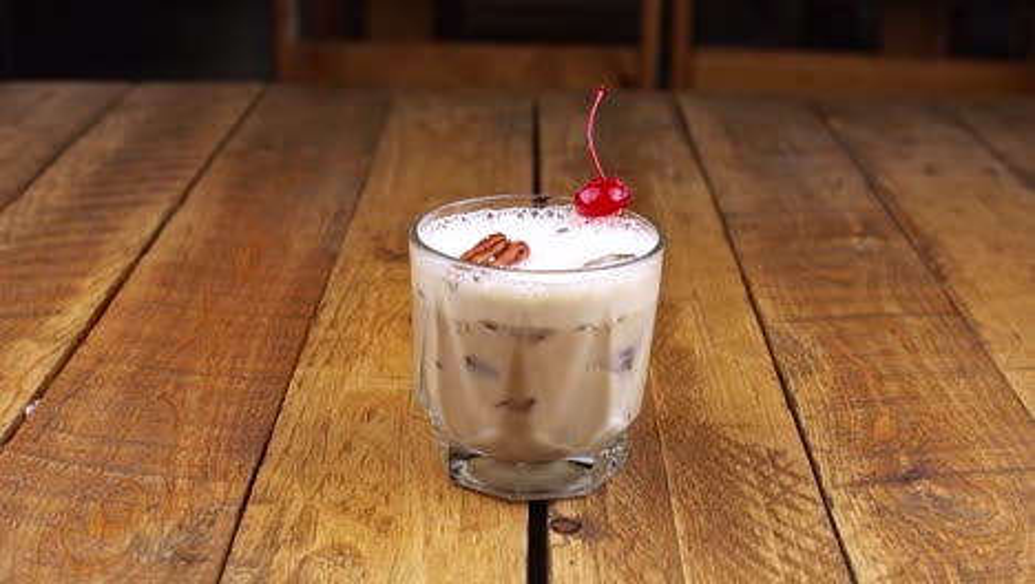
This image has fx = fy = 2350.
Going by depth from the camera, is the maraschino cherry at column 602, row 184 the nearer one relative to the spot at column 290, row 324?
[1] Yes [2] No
1
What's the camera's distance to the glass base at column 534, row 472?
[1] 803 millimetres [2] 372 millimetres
1
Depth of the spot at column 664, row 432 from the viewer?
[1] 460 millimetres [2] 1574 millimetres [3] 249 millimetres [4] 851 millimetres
4
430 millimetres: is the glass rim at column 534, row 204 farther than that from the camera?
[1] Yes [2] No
1
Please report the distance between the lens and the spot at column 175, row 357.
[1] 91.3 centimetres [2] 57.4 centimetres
1
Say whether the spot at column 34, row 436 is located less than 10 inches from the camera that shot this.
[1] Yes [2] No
2
